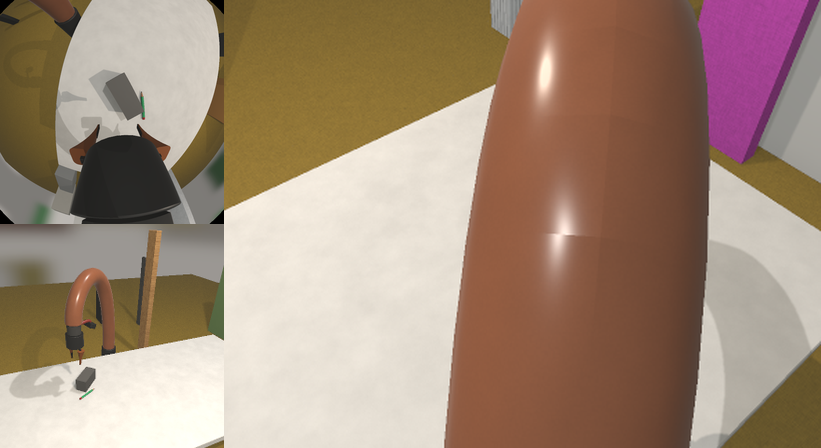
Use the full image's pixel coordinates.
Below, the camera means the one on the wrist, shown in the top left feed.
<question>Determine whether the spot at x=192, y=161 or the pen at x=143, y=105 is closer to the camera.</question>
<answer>pen at x=143, y=105</answer>
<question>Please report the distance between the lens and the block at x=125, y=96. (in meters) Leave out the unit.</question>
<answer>0.226</answer>
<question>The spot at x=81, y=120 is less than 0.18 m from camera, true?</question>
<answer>Nope.</answer>
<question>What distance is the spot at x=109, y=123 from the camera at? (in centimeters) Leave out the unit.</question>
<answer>32.0</answer>
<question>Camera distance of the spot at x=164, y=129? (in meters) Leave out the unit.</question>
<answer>0.334</answer>
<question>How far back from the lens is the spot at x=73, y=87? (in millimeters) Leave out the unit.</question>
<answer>273</answer>
